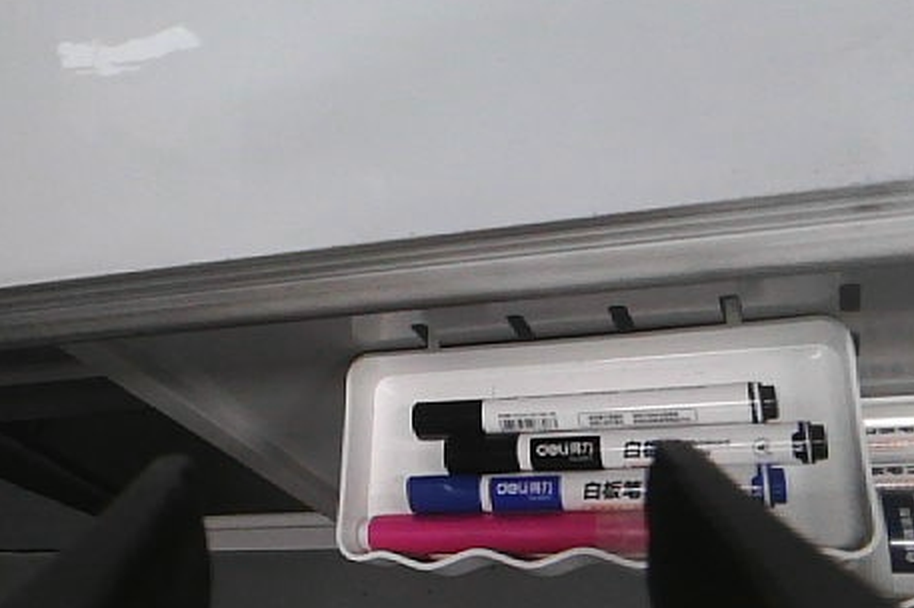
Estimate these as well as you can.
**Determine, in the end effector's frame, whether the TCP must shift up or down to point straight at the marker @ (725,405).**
down

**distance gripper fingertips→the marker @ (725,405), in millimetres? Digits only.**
278

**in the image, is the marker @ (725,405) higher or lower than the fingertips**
higher

